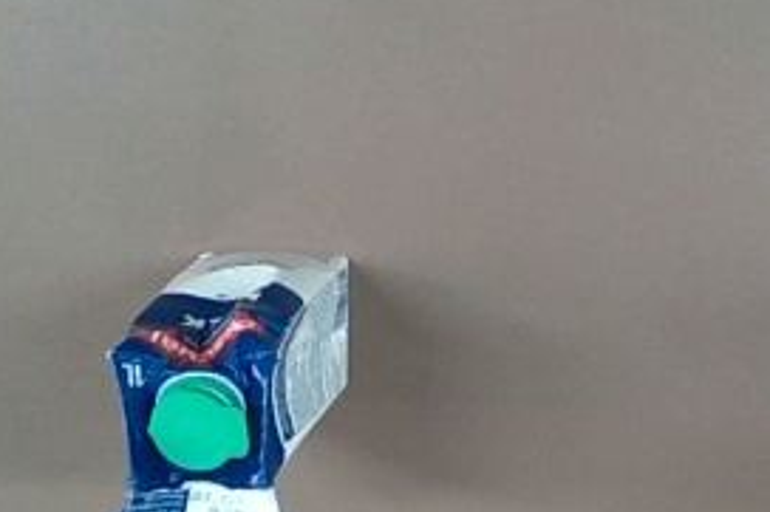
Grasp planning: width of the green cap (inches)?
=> 1.3
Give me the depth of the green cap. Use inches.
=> 14.7
